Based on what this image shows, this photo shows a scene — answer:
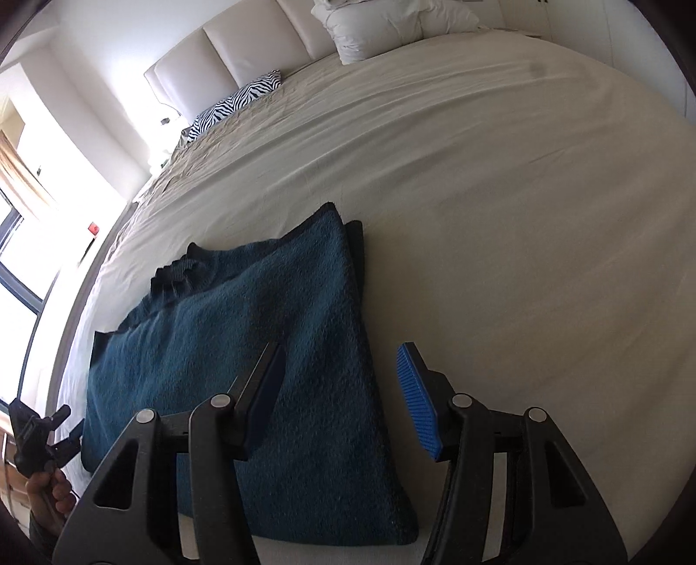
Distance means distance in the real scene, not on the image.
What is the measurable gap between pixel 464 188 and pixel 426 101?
0.752ft

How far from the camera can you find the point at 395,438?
12.9cm

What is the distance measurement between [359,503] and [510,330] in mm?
125

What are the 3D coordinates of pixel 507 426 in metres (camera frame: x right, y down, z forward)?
(0.050, 0.044, 0.060)

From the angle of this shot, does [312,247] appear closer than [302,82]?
Yes

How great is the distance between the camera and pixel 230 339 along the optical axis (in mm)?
202

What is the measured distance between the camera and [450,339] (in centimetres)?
14.8

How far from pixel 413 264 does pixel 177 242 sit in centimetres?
39.0

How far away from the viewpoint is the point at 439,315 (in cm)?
15.9

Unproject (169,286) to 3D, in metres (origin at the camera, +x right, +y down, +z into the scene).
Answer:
(-0.224, 0.009, 0.301)

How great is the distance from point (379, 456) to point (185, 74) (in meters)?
1.905

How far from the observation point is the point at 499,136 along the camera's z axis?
22.6 centimetres

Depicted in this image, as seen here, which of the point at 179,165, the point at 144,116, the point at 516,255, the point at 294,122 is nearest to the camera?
the point at 516,255

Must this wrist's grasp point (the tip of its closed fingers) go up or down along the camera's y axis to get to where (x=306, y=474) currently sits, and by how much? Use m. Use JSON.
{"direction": "down", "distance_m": 0.069}

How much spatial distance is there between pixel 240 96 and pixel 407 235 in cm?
138.2

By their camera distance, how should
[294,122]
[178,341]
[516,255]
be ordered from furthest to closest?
1. [294,122]
2. [178,341]
3. [516,255]

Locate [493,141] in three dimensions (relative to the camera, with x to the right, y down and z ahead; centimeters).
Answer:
(16.2, -14.7, 22.4)

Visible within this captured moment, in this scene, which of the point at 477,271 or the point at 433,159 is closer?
the point at 477,271

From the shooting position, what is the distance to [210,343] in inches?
8.22

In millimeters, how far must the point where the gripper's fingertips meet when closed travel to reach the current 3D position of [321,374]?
34

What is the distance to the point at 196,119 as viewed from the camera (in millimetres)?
1196

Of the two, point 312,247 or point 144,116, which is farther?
point 144,116

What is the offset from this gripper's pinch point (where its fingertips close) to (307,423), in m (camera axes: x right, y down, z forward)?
(-0.020, 0.045, 0.007)

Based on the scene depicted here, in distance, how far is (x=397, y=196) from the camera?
23.3 cm

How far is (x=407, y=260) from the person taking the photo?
19.2cm

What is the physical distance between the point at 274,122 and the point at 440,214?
1.861 ft

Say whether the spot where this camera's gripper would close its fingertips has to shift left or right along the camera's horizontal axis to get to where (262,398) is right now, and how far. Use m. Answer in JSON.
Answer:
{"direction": "left", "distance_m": 0.026}
